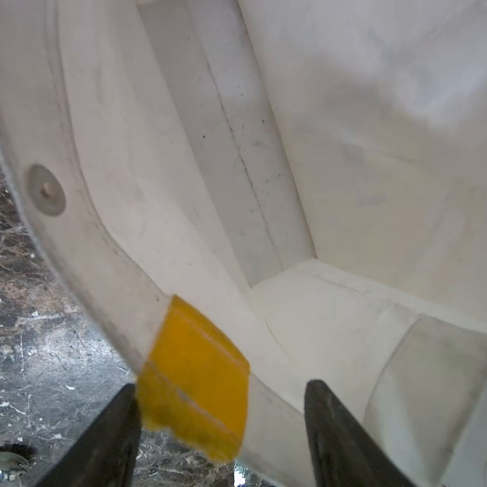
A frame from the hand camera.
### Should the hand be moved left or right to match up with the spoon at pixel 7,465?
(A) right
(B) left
(B)

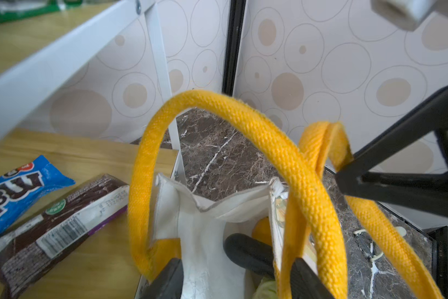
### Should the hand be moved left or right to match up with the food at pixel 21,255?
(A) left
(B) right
(A)

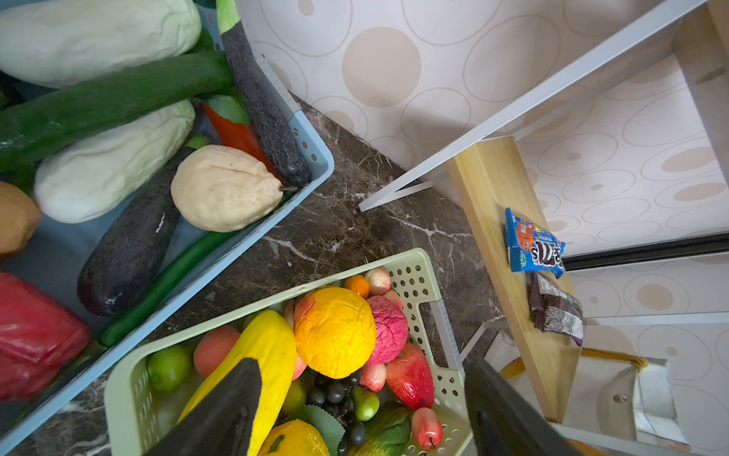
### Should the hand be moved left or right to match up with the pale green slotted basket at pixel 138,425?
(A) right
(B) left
(B)

